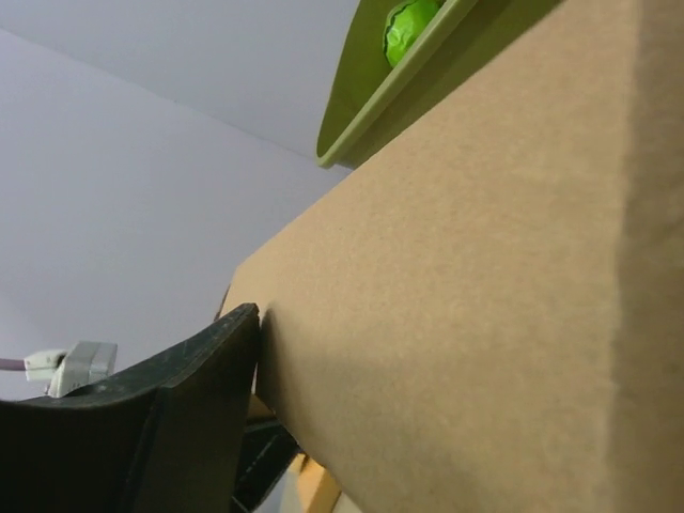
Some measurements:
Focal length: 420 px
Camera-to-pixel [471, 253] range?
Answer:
7.0cm.
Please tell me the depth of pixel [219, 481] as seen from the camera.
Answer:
10.2cm.
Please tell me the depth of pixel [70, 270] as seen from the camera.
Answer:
68.2cm.
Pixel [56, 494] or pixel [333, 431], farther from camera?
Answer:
Pixel [333, 431].
